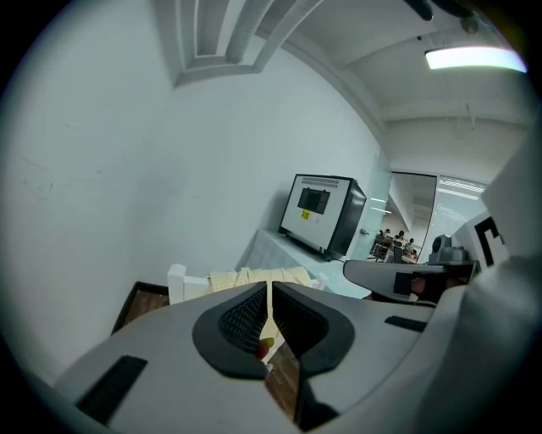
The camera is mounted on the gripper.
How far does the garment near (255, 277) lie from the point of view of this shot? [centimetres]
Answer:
The garment near (255, 277) is at a depth of 23.3 centimetres.
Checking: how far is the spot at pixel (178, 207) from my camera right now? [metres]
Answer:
Relative to the camera, the spot at pixel (178, 207) sits at a depth of 0.748 metres.
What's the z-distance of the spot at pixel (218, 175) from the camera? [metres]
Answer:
Measured from the camera, the spot at pixel (218, 175) is 0.814 metres away.
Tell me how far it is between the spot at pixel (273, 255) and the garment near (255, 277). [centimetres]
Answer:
The distance of the spot at pixel (273, 255) from the garment near (255, 277) is about 55.0 centimetres.
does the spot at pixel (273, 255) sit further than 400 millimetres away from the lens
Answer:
yes
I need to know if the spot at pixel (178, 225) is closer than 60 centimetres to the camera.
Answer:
no
